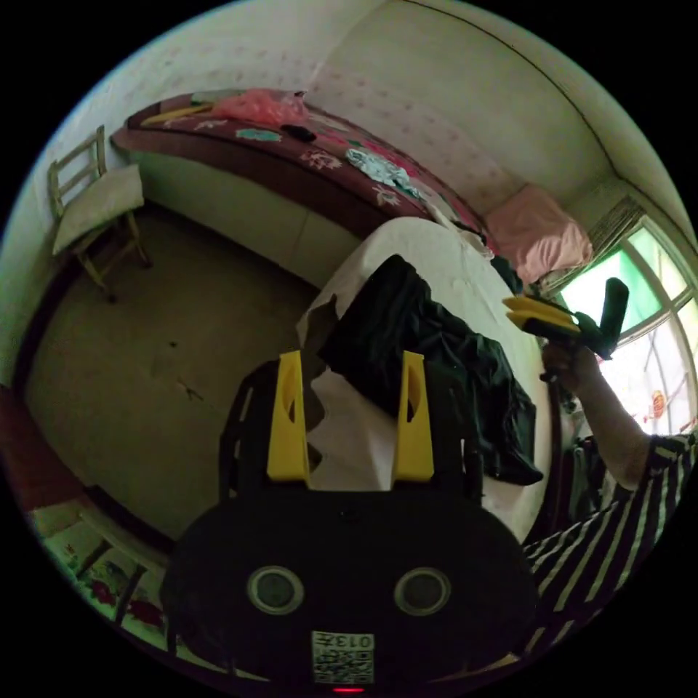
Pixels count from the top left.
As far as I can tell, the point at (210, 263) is 100cm from the camera.
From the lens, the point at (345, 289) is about 31cm away.
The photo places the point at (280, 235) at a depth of 83cm.
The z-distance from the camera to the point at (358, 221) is 67cm.
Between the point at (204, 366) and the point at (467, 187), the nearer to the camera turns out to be the point at (204, 366).
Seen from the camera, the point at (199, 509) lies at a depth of 60cm.
